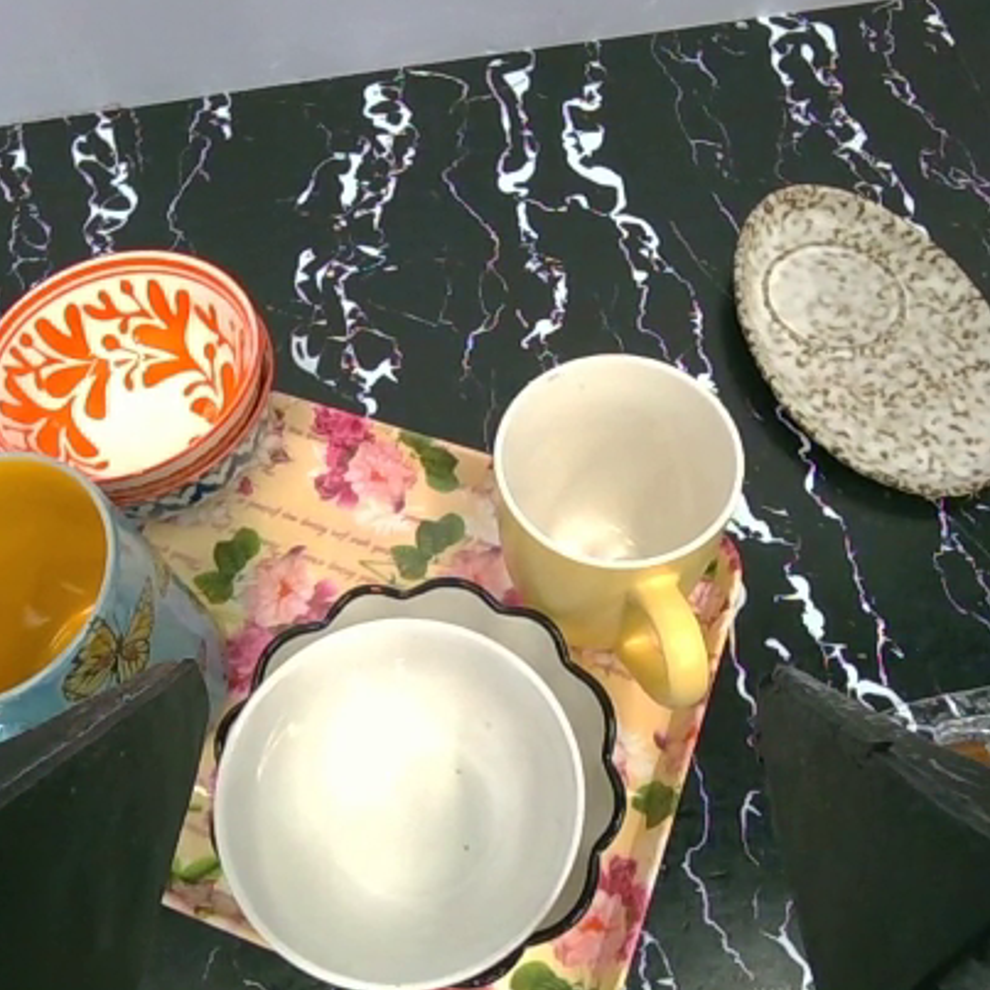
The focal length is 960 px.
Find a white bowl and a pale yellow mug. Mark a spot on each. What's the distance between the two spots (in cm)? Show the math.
White bowl: at (399, 775), depth ≈ 34.9 cm
Pale yellow mug: at (617, 455), depth ≈ 36.1 cm
Difference across the image ≈ 14.3 cm
Depth difference = 36.1 − 34.9 = 1.2 cm
Straight-line distance = √(difference across the image² + depth difference²) = √(14.3² + 1.2²) = 14.4 cm
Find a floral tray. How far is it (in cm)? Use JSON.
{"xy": [345, 499], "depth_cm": 42.4}
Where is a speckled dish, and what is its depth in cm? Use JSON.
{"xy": [880, 347], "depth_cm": 44.3}
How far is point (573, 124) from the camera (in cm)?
52.1
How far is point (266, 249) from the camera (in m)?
0.494
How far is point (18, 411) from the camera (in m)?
0.388
